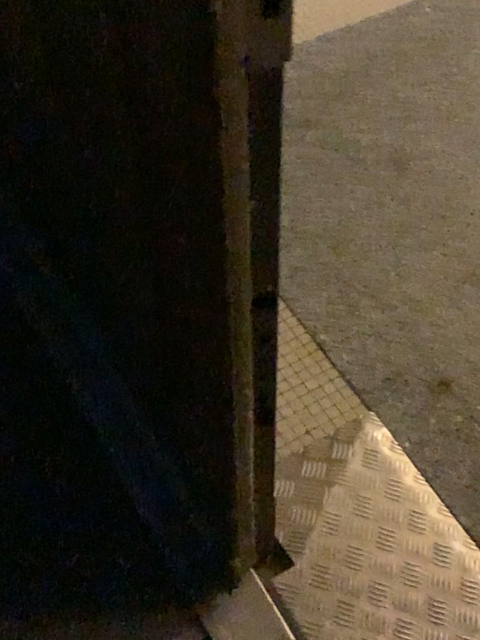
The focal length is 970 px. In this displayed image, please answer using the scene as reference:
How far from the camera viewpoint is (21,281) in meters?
1.73

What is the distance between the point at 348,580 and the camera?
1.41 m

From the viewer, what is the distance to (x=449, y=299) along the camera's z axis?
5.77ft

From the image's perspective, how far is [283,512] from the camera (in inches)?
58.3

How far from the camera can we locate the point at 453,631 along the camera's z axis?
1373mm

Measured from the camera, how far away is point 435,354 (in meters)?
1.68

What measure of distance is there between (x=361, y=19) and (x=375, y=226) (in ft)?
2.19

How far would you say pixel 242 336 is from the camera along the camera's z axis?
95 cm

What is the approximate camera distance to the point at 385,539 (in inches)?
57.4

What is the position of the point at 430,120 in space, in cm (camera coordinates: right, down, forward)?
(41, -43, 205)

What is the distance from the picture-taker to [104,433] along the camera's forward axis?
60.3 inches

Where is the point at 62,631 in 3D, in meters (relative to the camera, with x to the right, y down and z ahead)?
(-0.24, 0.42, 1.36)

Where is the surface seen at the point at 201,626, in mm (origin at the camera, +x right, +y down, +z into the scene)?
(-51, 411, 1347)
